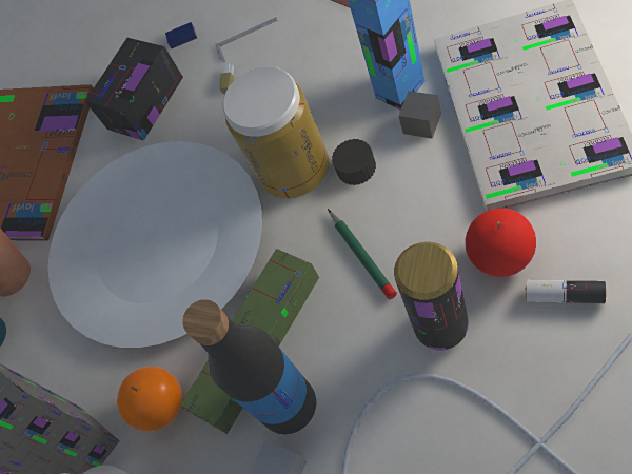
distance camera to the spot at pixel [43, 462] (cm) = 70.4
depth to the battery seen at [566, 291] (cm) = 73.1
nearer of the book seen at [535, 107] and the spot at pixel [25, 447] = spot at pixel [25, 447]
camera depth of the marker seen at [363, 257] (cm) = 80.8
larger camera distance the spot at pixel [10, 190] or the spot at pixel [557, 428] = spot at pixel [10, 190]
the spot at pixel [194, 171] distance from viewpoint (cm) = 91.5
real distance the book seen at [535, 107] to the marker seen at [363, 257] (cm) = 24.2
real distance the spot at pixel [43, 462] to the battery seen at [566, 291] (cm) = 50.8
